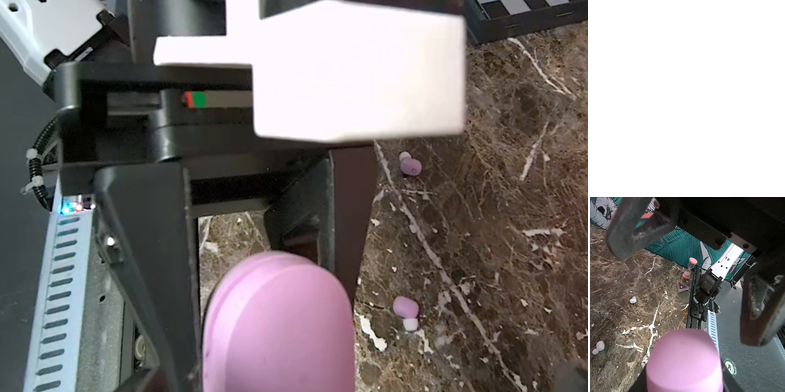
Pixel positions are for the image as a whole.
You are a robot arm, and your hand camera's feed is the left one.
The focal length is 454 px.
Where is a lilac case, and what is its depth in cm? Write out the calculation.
Position in the image: (277, 380)
Edge pixels: (203, 381), (354, 381)
Span in pixels = 354 - 203 = 151 px
Actual span ≈ 4.1 cm
Depth = focal length · actual span / span in pixels = 454 · 4.1 / 151 = 12.3 cm
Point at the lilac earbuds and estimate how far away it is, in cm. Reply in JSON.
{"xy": [405, 310], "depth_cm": 37.6}
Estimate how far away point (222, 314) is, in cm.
11.7
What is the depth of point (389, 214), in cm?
43.6
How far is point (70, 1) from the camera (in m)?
0.33
